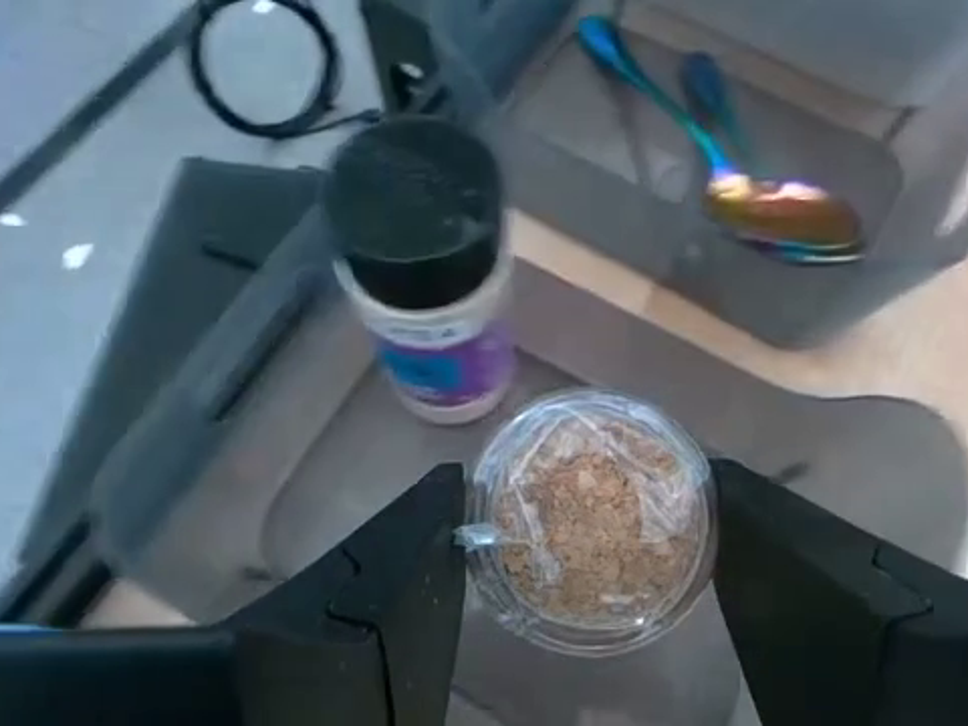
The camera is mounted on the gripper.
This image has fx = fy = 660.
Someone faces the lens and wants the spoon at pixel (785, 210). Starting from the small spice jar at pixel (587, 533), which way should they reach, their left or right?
Left
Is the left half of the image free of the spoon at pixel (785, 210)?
Yes
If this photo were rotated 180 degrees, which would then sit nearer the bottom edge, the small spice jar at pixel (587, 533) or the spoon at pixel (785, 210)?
The spoon
